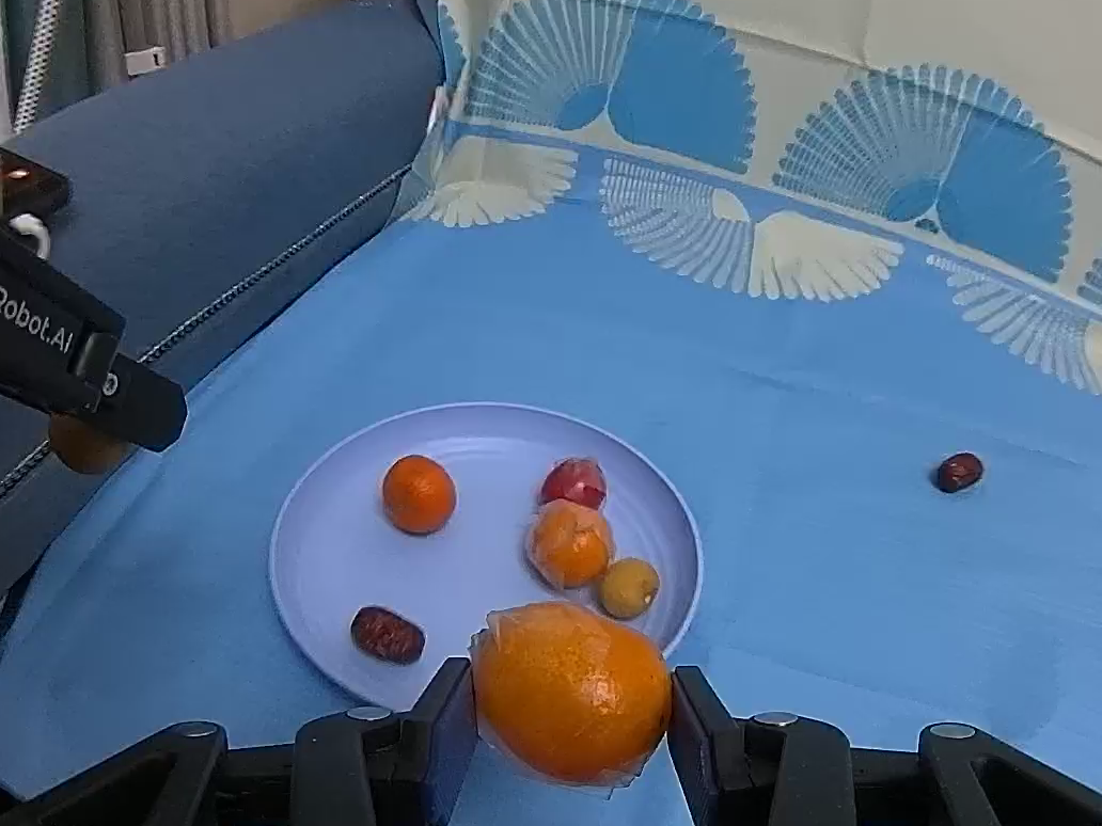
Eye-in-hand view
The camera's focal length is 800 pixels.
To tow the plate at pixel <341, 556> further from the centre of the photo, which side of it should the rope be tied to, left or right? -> left
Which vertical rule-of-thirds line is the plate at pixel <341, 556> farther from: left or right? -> right
